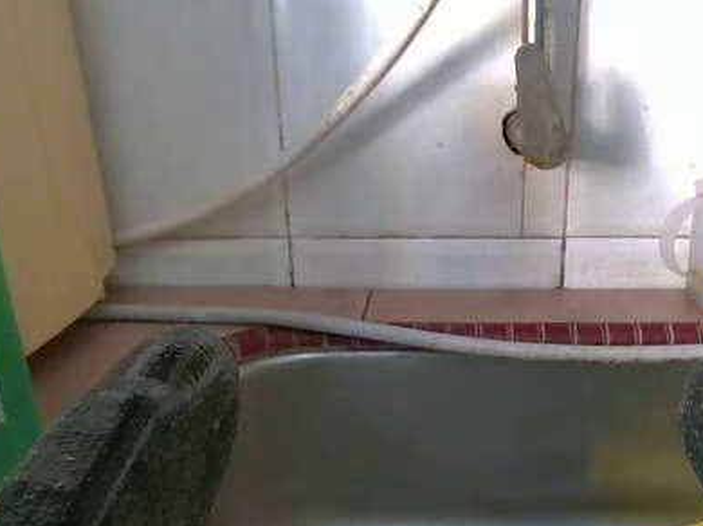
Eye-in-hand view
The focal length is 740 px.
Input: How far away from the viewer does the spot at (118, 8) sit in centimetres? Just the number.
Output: 47.4
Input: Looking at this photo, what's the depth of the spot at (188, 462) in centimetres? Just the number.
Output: 8.4
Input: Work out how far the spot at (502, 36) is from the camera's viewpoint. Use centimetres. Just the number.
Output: 45.0
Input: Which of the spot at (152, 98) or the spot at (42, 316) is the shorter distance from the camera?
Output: spot at (42, 316)
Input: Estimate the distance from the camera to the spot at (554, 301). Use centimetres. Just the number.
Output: 46.7
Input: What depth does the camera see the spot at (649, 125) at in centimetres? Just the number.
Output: 45.5
